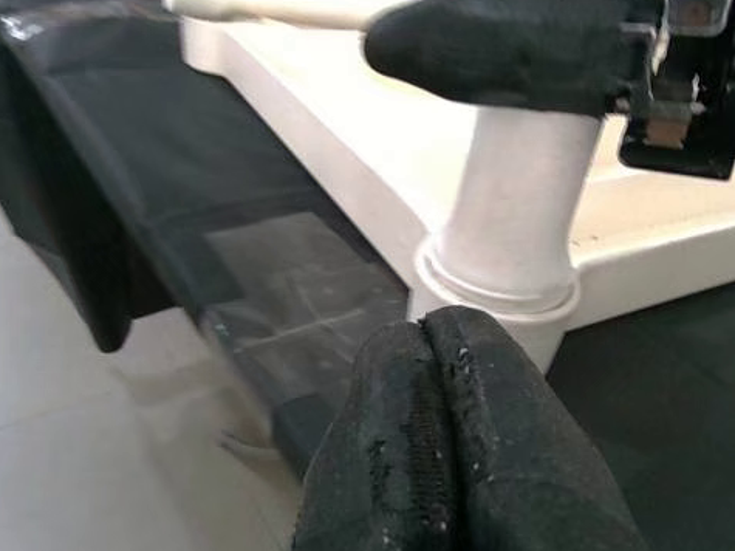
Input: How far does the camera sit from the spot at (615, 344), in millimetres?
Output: Depth: 238 millimetres.
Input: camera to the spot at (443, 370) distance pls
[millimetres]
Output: Looks like 75 millimetres.
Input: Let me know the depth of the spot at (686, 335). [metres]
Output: It's about 0.248 metres away.
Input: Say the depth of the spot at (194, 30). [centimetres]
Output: It's 40.4 centimetres away.
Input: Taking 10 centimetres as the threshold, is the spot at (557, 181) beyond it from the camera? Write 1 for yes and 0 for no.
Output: 1
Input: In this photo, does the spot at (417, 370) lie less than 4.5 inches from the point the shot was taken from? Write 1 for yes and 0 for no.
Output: 1
